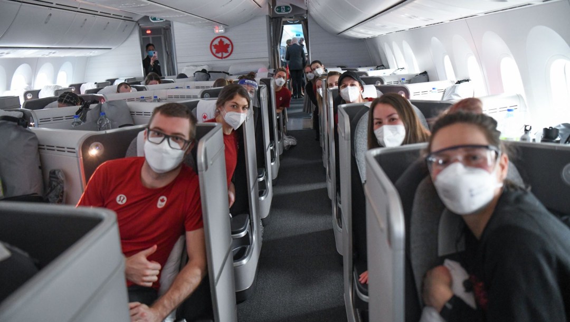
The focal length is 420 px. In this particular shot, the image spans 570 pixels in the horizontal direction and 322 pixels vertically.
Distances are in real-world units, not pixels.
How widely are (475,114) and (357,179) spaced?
1.31 m

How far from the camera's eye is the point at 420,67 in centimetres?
962

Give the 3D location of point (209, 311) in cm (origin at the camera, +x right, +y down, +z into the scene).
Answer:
(-40, 81, 226)

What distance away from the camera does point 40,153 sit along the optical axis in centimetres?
279

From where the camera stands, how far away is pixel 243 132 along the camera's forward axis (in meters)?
3.37

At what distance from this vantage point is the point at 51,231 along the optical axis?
3.52ft

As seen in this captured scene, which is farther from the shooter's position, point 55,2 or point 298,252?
point 55,2

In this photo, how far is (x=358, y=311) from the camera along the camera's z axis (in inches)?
97.8

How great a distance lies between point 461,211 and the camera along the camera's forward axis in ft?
4.34

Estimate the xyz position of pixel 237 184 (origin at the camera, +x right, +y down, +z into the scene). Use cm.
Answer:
(-40, 20, 352)

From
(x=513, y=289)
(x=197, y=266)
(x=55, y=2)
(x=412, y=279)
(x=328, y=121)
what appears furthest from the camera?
(x=55, y=2)

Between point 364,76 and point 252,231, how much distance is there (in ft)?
13.8

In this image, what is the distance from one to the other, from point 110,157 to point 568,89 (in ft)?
14.5

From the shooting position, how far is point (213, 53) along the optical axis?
53.3 feet

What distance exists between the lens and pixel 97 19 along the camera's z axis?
12.9m

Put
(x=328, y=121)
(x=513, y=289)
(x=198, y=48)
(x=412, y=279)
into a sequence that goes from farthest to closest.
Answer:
(x=198, y=48) → (x=328, y=121) → (x=412, y=279) → (x=513, y=289)

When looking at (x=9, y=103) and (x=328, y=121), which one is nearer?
(x=328, y=121)

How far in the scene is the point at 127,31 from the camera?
15969 millimetres

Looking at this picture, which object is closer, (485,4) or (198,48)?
(485,4)

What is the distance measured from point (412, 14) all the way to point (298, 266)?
11.9 feet

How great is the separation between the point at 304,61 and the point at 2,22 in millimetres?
8899

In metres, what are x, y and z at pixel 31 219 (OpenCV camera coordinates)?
(-0.65, 0.15, 1.08)

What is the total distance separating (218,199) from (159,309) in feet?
2.06
